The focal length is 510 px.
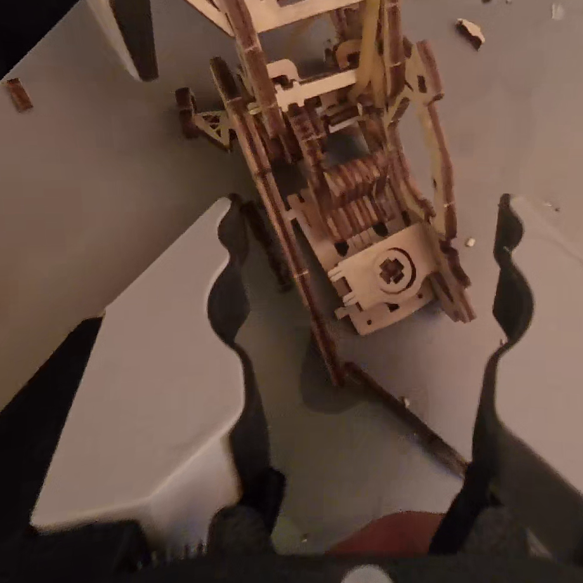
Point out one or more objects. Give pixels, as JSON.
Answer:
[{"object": "wooden model", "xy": [330, 157]}]

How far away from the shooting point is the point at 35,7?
16.9 cm

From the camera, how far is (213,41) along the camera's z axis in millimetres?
166

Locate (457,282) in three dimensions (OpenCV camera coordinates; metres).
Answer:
(0.048, -0.003, 0.141)

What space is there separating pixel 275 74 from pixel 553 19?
11.4 cm

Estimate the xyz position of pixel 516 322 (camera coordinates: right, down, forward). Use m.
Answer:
(0.044, 0.006, 0.094)

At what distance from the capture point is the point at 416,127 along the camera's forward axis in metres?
0.16

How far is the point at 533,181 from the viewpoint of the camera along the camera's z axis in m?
0.16

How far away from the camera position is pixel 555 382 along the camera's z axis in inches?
2.88

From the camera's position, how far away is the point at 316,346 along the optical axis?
6.23 inches

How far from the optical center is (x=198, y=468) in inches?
2.78

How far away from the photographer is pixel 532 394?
0.07m
